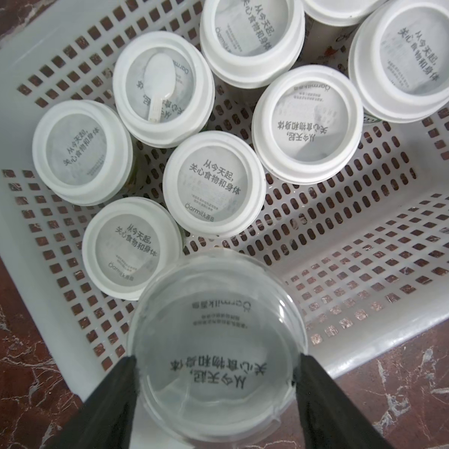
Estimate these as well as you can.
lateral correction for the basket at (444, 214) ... Right.
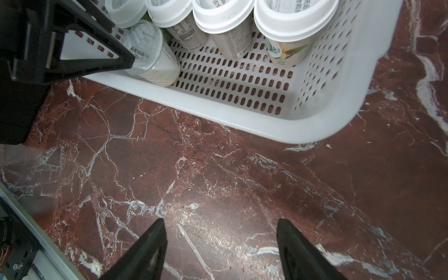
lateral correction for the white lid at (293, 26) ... Right.
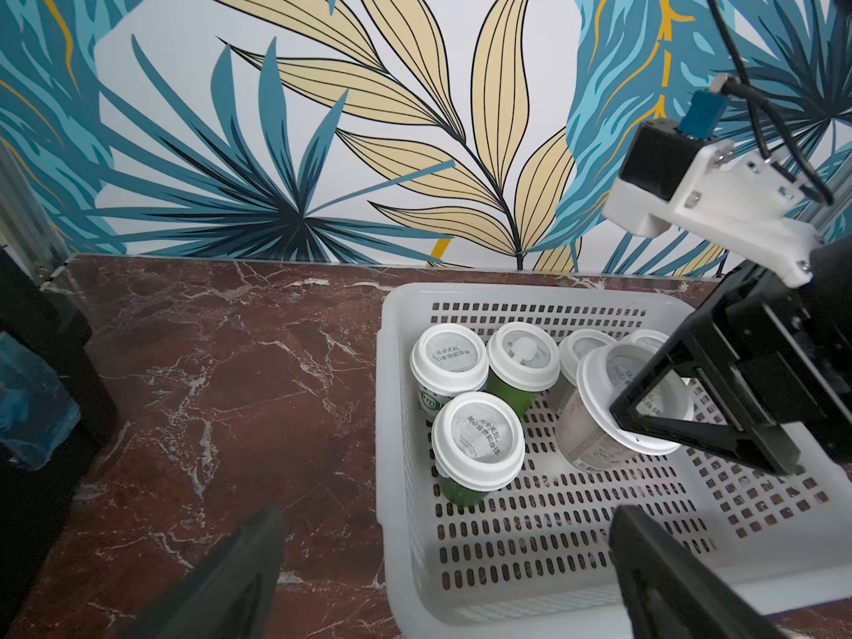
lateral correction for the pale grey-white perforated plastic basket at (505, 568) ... Right.
